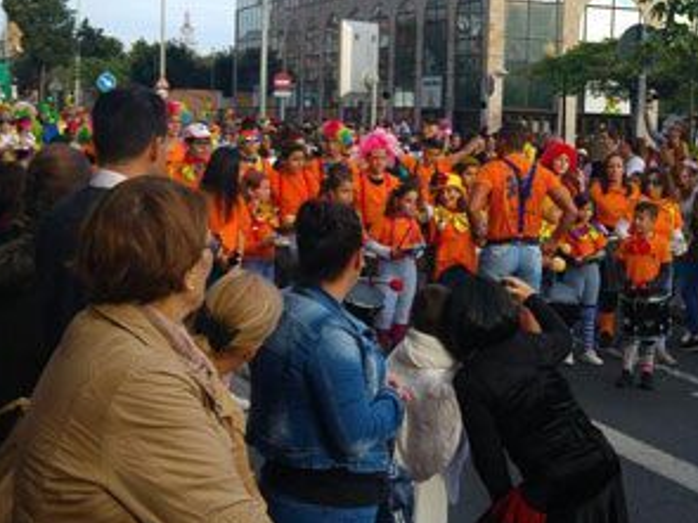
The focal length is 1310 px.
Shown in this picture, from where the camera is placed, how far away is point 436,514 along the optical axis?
5.07 m

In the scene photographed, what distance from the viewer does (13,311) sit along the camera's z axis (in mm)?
4581

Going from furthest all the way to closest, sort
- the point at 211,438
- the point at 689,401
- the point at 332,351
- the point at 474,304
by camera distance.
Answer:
the point at 689,401
the point at 474,304
the point at 332,351
the point at 211,438

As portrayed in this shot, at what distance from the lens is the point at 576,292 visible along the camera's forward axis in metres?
11.0

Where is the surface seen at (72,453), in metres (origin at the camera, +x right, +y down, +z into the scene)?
(-0.52, 0.36, 2.61)

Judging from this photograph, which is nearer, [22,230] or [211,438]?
[211,438]

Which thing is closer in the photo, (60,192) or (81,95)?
(60,192)

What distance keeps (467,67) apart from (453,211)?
57.6 m

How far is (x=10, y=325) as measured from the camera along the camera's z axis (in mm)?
4576

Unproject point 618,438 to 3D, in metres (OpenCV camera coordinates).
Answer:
(1.72, 1.14, 8.30)

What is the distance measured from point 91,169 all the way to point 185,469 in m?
2.57

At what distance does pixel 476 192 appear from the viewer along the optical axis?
10.5m

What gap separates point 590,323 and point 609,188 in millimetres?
1314

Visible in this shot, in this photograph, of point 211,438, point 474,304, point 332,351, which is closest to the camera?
point 211,438

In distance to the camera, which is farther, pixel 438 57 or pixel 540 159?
pixel 438 57

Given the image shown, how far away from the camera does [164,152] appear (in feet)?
14.2

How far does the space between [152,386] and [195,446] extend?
141 millimetres

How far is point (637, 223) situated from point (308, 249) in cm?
715

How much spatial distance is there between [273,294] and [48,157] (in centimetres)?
159

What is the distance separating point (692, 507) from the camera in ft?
22.4

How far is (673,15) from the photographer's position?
78.2 ft

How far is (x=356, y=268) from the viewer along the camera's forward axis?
162 inches

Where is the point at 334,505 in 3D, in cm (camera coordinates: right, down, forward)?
(-3, 70, 384)
